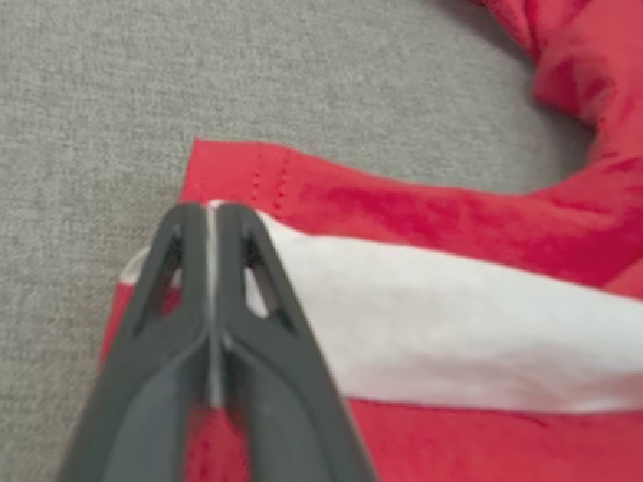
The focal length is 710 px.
What depth does the camera see the surface at (576, 22) at? 8.0 inches
distance camera the surface at (22, 415) 4.2 inches
Find the distance between the surface at (429, 261) and the camera. 4.6 inches
checking depth order, the surface at (486, 45) or the surface at (604, 223) nearer the camera? The surface at (604, 223)
Range to the surface at (347, 466)? 2.6 inches
